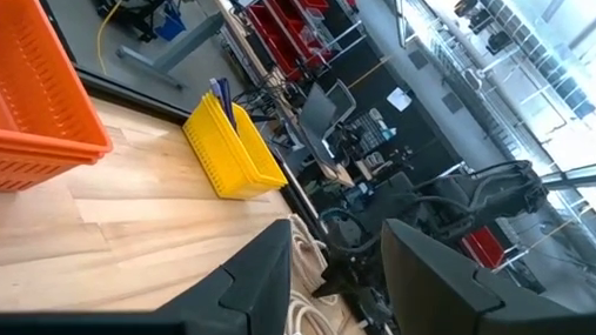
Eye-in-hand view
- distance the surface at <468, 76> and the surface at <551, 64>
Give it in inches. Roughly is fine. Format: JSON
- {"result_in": 34}
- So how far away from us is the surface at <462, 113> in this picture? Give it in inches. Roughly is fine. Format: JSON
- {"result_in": 171}
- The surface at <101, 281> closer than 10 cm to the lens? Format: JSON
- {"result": false}
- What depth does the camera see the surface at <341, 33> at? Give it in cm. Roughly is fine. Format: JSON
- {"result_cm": 457}
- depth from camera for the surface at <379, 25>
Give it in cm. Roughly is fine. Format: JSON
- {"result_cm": 460}
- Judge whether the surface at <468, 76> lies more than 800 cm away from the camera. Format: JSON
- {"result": false}
